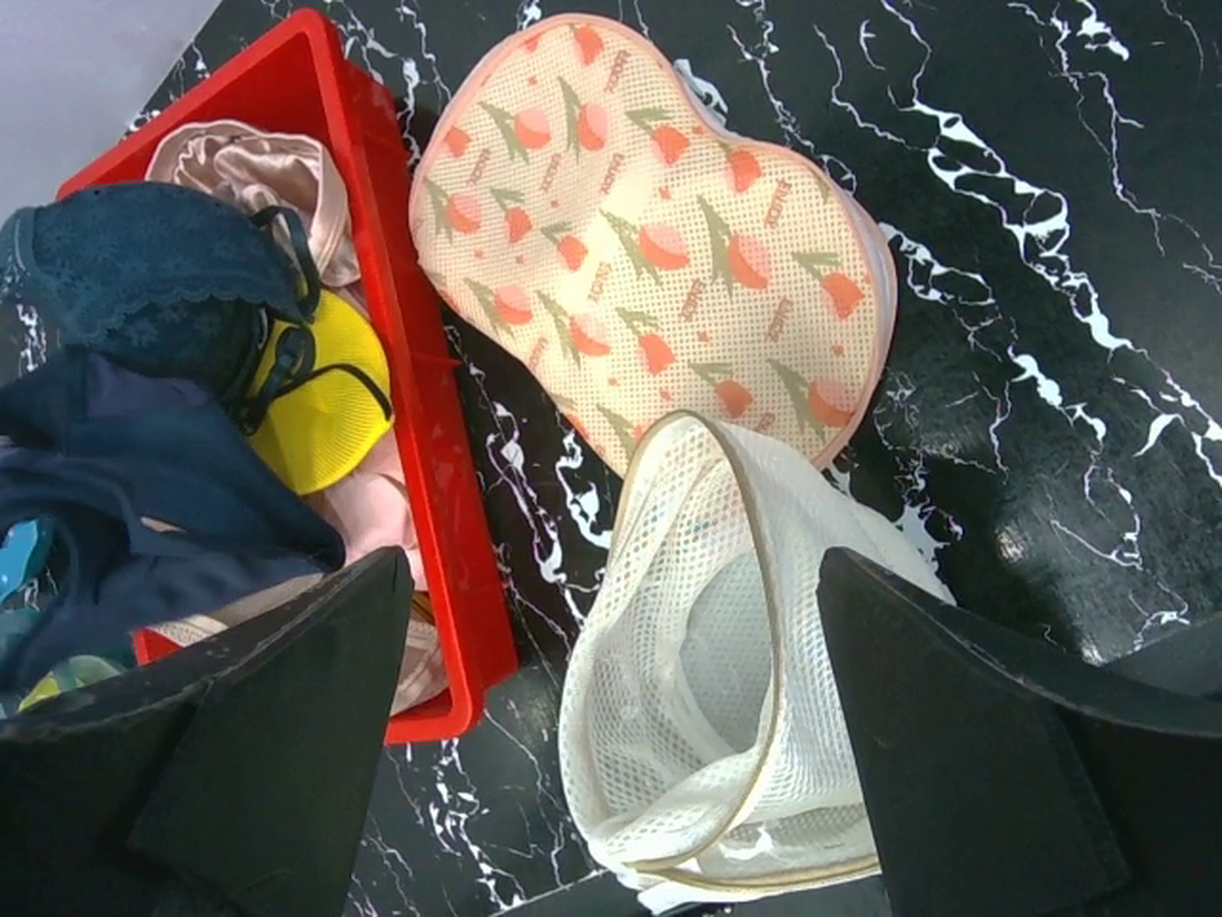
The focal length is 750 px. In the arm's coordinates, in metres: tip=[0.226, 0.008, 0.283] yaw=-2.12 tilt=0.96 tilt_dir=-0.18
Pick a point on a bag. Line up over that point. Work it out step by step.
Bag: at (711, 772)
Spot straight below the gripper: (817, 512)
Error right in the image ≈ -0.038 m
Error up in the image ≈ -0.106 m
Image right, in the arm's axes = (cos(yaw), sin(yaw)) = (cos(-2.12), sin(-2.12)) = (-0.522, -0.853)
Image up, in the arm's axes = (-sin(yaw), cos(yaw)) = (0.853, -0.522)
Move = error right × image right + error up × image up = -0.038 × (-0.522, -0.853) + (-0.106) × (0.853, -0.522) = (-0.071, 0.088) m
Target = tip + move = (0.226, 0.008) + (-0.071, 0.088) = (0.155, 0.096) m
Distance to move = √((-0.071)² + 0.088²) = 0.113 m
Lined up already (within 0.02 m)? 0.113 ≥ 0.02, so no
